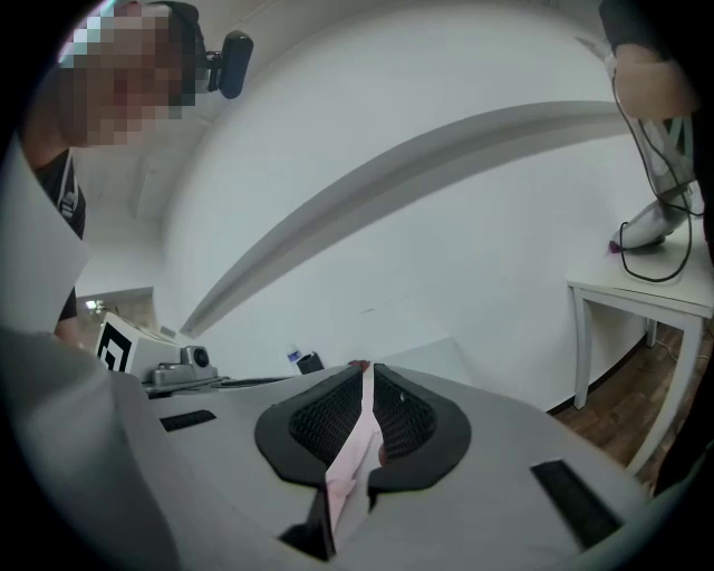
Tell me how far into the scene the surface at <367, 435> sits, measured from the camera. 12.7 inches
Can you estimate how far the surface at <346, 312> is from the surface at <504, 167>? 36.8 inches
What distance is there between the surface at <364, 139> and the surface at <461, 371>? 32.4 inches
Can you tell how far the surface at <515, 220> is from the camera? 19.7 inches
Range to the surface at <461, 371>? 16.1 inches
